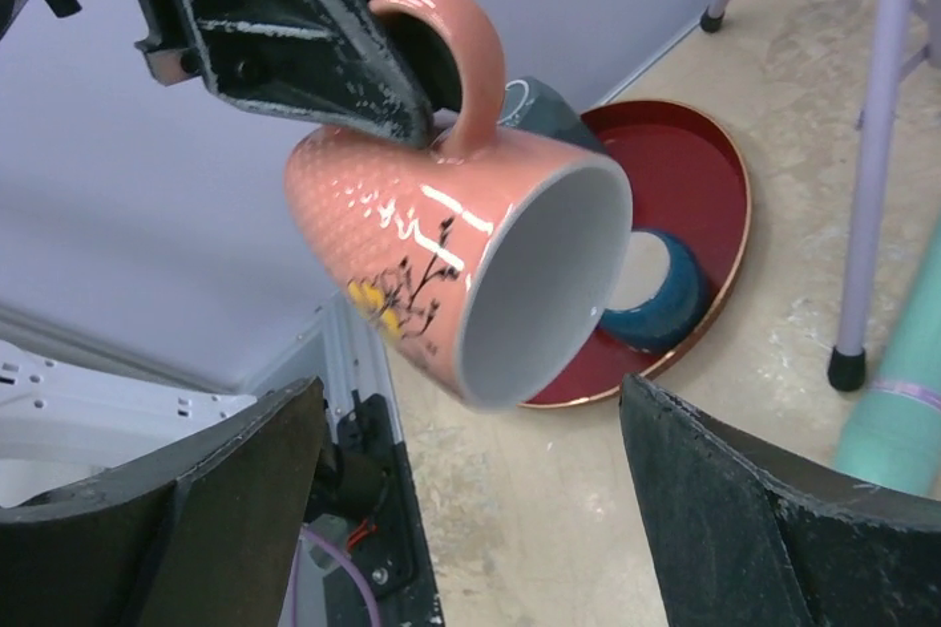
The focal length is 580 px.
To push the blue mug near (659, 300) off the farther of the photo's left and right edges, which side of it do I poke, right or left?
right

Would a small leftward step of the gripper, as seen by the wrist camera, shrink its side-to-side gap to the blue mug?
no

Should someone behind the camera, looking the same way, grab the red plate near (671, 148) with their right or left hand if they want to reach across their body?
left

